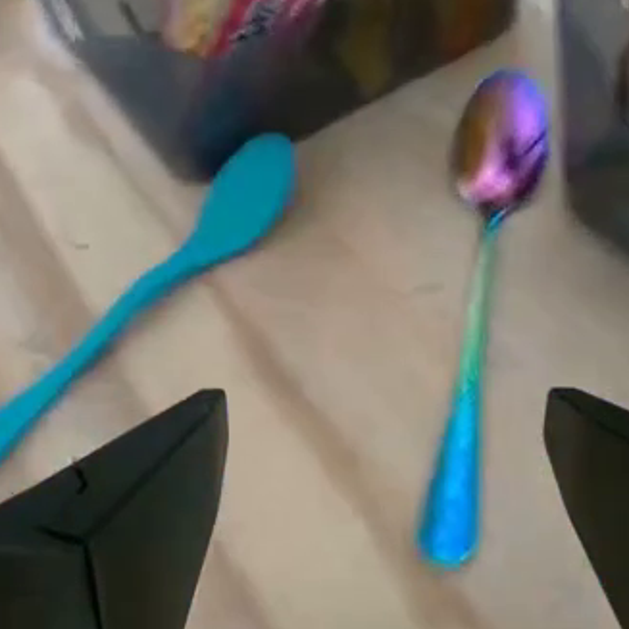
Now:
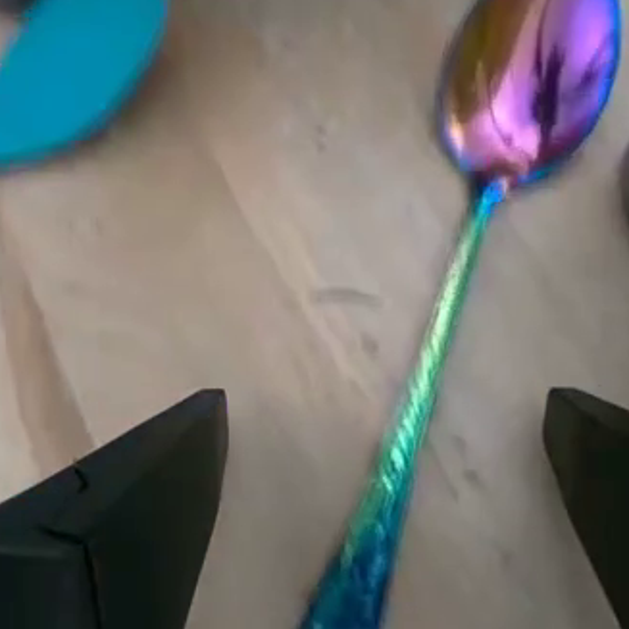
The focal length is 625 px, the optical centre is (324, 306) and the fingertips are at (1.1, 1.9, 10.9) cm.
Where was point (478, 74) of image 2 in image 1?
[469, 156]
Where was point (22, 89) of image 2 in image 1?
[223, 219]
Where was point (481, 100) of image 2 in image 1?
[475, 170]
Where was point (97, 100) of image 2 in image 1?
[263, 219]
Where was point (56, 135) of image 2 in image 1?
[245, 241]
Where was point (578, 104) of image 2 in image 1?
[533, 157]
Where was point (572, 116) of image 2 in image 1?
[531, 163]
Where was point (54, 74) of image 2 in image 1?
[240, 208]
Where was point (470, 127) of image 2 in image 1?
[470, 186]
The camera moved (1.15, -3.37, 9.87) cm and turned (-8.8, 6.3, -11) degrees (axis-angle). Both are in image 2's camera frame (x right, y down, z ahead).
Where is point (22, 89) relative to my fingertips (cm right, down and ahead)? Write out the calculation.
In image 1: (223, 219)
Lens distortion: small
Without the rotation = (223, 219) rotated by (8.8, -6.3, 11) degrees = (175, 90)
Shift in x = 175 - 22 = 153 px
Pixels from centre = 175 - 324 = -149 px
Depth = (focal length * move right - pixels from centre * move ahead) / shift = (625 * 1.15 - (-149) * 9.87) / 153 = (718.75 - (-1470.63)) / 153 = 2189.38 / 153 = 14.3 cm
Right of the camera = (x - centre x) * depth / focal length = (22 - 324) * 14.3 / 625 = -6.9 cm
Down from the camera = (y - centre y) * depth / focal length = (89 - 306) * 14.3 / 625 = -5.0 cm
Offset = (right, down, depth) - fingertips = (-6.9, -5.0, 14.3) - (1.1, 1.9, 10.9) = (-8.0, -6.9, 3.4) cm
Would the fingertips close on that exact spot? no
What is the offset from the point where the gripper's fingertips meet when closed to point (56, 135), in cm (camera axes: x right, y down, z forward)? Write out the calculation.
In image 1: (245, 241)
Lens distortion: small
Without the rotation = (245, 241) rotated by (8.8, -6.3, 11) degrees = (195, 118)
Shift in x = 195 - 56 = 139 px
Pixels from centre = 195 - 324 = -129 px
Depth = (focal length * move right - pixels from centre * move ahead) / shift = (625 * 1.15 - (-129) * 9.87) / 139 = (718.75 - (-1273.23)) / 139 = 1991.98 / 139 = 14.3 cm
Right of the camera = (x - centre x) * depth / focal length = (56 - 324) * 14.3 / 625 = -6.1 cm
Down from the camera = (y - centre y) * depth / focal length = (135 - 306) * 14.3 / 625 = -3.9 cm
Offset = (right, down, depth) - fingertips = (-6.1, -3.9, 14.3) - (1.1, 1.9, 10.9) = (-7.2, -5.8, 3.4) cm
Would the fingertips close on that exact spot? no
